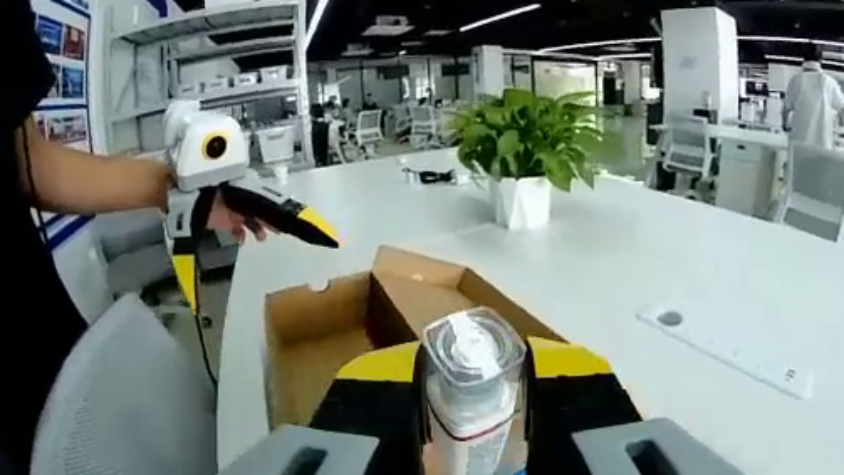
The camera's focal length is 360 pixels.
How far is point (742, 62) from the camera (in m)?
4.958
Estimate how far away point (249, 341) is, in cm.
41.6
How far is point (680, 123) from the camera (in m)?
2.894
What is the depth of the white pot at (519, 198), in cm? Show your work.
Real size ≈ 13.0 cm
Opposite edges: (494, 203), (549, 203)
Apparent size = 549 - 494 = 55 px
Depth = focal length × real size / apparent size = 360 × 13.0 / 55 = 85.1 cm
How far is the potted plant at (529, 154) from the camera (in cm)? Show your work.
Real size ≈ 26.2 cm
Opposite edges: (488, 174), (595, 125)
Apparent size = √((595 - 488)² + (174 - 125)²) = 118 px
Depth = focal length × real size / apparent size = 360 × 26.2 / 118 = 79.9 cm
